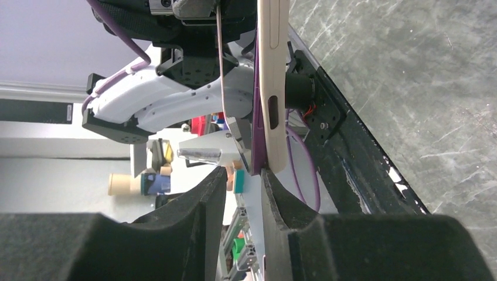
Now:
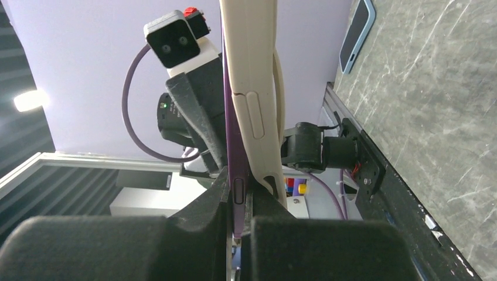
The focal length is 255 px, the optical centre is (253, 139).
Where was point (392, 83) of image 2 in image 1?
[370, 15]
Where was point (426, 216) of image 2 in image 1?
[391, 168]
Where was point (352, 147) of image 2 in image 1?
[309, 86]
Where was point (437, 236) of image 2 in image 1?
[401, 189]
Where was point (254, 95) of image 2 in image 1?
moved
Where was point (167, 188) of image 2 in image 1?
[69, 122]
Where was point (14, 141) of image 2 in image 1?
out of view
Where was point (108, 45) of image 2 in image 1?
out of view
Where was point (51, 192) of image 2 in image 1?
out of view
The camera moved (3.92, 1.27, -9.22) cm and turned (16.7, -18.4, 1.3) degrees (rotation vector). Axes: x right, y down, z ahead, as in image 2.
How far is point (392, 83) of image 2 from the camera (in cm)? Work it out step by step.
Match in image 1: (370, 15)
Lens distortion: small
Corrected for the turn = (370, 15) rotated by (-16.7, 18.4, -1.3) degrees = (468, 78)
Disparity in x = 468 - 392 = 76 px
Pixels from centre = 468 - 253 = 215 px
Depth = (focal length × move right - pixels from centre × move ahead) / disparity = (255 × 3.92 - 215 × (-9.22)) / 76 = (999.6 - (-1982.3)) / 76 = 2981.9 / 76 = 39.2 cm
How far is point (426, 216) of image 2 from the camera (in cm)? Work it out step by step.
Match in image 1: (391, 168)
Lens distortion: small
Corrected for the turn = (391, 168) rotated by (-16.7, 18.4, -1.3) degrees = (550, 265)
Disparity in x = 550 - 426 = 124 px
Pixels from centre = 550 - 253 = 297 px
Depth = (focal length × move right - pixels from centre × move ahead) / disparity = (255 × 3.92 - 297 × (-9.22)) / 124 = (999.6 - (-2738.34)) / 124 = 3737.94 / 124 = 30.1 cm
